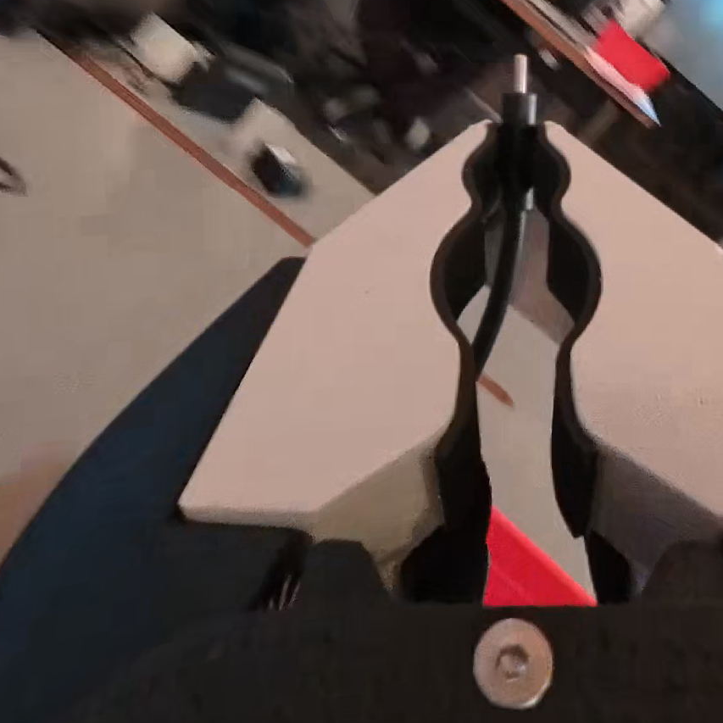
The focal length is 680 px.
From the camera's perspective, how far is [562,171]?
0.107 metres

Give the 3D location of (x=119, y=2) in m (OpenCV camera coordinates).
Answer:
(-0.243, -0.370, 0.704)

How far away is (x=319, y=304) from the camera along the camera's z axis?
9.3cm

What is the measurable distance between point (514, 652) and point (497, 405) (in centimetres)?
63.7

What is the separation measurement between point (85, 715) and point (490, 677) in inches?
1.12

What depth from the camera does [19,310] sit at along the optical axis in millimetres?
466

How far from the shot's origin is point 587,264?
9.1 centimetres

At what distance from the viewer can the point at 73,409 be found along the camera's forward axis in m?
0.448

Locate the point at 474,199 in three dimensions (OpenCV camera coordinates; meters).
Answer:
(0.018, -0.025, 0.103)

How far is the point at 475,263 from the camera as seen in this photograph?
106 millimetres

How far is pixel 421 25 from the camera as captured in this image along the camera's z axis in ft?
5.814

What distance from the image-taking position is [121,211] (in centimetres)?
56.2

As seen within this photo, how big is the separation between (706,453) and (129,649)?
5.3 centimetres
